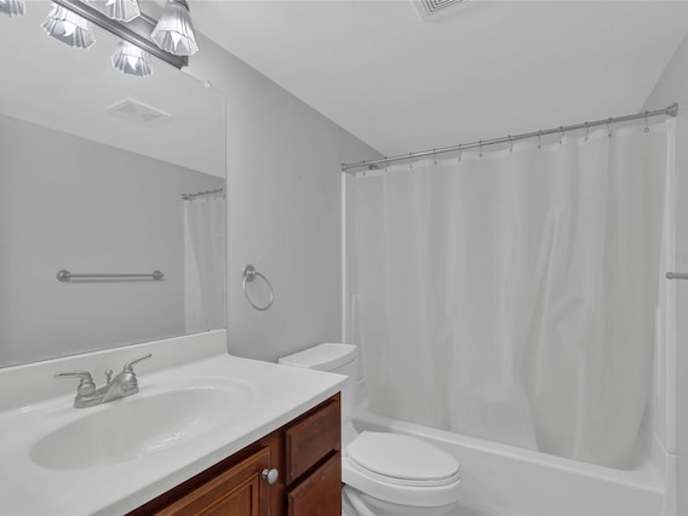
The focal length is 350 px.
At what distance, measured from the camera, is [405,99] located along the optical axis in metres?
1.98

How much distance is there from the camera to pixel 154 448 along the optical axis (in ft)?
2.94

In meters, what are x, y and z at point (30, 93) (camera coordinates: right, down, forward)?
(-0.83, -0.43, 0.90)

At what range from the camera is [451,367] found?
1965 mm

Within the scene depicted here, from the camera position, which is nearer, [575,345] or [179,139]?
[179,139]

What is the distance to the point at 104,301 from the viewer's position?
102 cm

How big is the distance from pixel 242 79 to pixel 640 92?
204 centimetres

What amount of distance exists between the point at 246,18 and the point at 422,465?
6.11 ft

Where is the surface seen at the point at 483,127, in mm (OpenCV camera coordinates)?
(951, -890, 2465)

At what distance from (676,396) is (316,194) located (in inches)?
73.9

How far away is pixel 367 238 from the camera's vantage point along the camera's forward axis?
2.21 m

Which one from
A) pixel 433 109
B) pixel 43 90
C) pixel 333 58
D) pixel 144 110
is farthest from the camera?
pixel 433 109

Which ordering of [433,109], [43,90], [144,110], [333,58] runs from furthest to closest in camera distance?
[433,109] > [333,58] > [144,110] > [43,90]

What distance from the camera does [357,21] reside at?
4.38 feet

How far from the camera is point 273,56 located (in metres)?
1.53

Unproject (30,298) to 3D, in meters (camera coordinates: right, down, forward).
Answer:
(-0.80, 0.10, 0.87)

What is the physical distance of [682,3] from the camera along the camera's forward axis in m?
1.26

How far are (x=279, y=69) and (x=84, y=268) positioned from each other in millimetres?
1204

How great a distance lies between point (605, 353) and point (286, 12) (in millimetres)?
1954

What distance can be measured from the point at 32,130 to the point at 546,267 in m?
2.03

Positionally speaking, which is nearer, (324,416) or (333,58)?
(324,416)

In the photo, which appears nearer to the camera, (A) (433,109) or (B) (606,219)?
(B) (606,219)

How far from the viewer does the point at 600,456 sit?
167cm
